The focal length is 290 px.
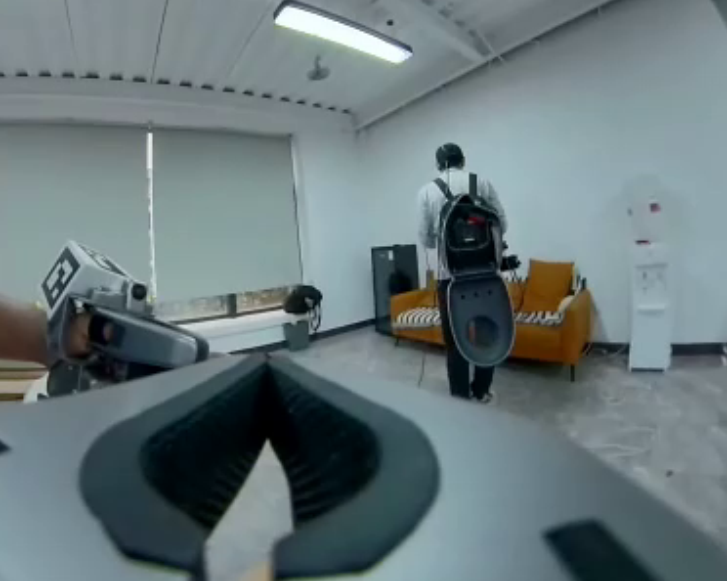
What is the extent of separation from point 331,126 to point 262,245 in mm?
1847

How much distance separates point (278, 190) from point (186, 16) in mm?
2177

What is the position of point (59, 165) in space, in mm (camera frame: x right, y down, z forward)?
(-2811, -1045, 1635)

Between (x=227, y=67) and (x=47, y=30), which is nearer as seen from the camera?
(x=47, y=30)

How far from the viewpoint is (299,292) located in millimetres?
3452

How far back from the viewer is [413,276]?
3725 millimetres

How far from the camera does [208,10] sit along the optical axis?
1.262m

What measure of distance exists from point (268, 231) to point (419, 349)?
6.839 ft

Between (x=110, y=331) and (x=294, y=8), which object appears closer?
(x=110, y=331)

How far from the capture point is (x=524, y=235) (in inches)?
108.00

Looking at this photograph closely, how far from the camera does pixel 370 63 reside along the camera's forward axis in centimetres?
246.0

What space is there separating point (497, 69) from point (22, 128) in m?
4.814

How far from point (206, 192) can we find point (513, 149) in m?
3.152

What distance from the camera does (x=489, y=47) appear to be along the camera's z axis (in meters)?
2.160

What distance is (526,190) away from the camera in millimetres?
2627

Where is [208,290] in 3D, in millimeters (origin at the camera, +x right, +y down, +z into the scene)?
(-1621, 56, 2865)

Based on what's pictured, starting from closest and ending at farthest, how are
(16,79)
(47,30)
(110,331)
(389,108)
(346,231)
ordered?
(110,331) → (47,30) → (16,79) → (389,108) → (346,231)

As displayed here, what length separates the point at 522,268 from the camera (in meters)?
2.825

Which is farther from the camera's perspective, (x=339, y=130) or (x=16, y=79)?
(x=339, y=130)

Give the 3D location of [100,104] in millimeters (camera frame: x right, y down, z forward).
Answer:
(-2460, -1705, 1690)

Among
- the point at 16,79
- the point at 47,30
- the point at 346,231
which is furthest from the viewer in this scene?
the point at 346,231

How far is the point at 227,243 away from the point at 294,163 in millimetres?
1338

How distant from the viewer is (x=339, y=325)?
3.896 meters
